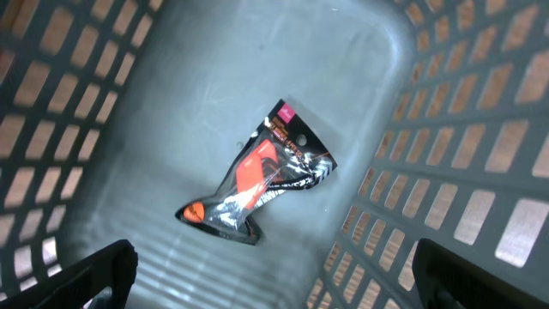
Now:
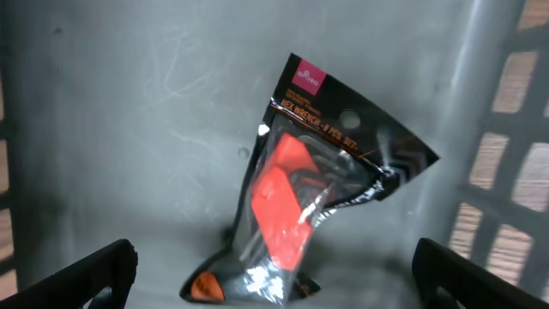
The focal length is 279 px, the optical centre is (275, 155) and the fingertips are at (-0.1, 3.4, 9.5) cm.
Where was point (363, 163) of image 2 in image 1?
[303, 165]
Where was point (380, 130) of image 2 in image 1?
[316, 150]
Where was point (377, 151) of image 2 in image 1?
[312, 161]
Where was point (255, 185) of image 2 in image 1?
[241, 161]
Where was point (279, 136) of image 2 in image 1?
[262, 140]
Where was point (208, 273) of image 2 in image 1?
[199, 202]
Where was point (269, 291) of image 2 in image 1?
[231, 219]
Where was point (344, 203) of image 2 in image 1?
[287, 185]
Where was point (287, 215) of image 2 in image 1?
[255, 179]
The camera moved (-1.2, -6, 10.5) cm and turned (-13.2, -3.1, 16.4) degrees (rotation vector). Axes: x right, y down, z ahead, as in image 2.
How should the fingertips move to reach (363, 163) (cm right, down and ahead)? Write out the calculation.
Same point in image 1: (303, 165)
Lens distortion: small
With the camera's turn undone = (303, 165) rotated by (13.2, 3.1, -16.4) degrees = (311, 90)
Shift in y = 90 - 163 = -73 px
Pixels from centre = 90 - 155 = -65 px
Depth = (focal length · move down - pixels from centre · move ahead) / shift = (279 · (-6) - (-65) · 10.5) / (-73) = (-1674 - (-682.5)) / (-73) = -991.5 / (-73) = 13.6 cm
Right of the camera = (x - centre x) · depth / focal length = (363 - 275) · 13.6 / 279 = 4.3 cm
Down from the camera = (y - centre y) · depth / focal length = (163 - 155) · 13.6 / 279 = 0.4 cm
Offset = (right, down, depth) - fingertips = (4.3, 0.4, 13.6) - (-0.1, 3.4, 9.5) = (4.4, -3.0, 4.1) cm
Would the fingertips close on that exact spot? no
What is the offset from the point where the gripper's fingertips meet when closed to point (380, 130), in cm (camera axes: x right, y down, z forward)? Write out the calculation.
Same point in image 1: (316, 150)
Lens distortion: small
With the camera's turn undone = (316, 150) rotated by (13.2, 3.1, -16.4) degrees = (321, 70)
Shift in y = 70 - 130 = -60 px
Pixels from centre = 70 - 155 = -85 px
Depth = (focal length · move down - pixels from centre · move ahead) / shift = (279 · (-6) - (-85) · 10.5) / (-60) = (-1674 - (-892.5)) / (-60) = -781.5 / (-60) = 13.0 cm
Right of the camera = (x - centre x) · depth / focal length = (380 - 275) · 13.0 / 279 = 4.9 cm
Down from the camera = (y - centre y) · depth / focal length = (130 - 155) · 13.0 / 279 = -1.2 cm
Offset = (right, down, depth) - fingertips = (4.9, -1.2, 13.0) - (-0.1, 3.4, 9.5) = (5.0, -4.6, 3.5) cm
Would the fingertips close on that exact spot? no
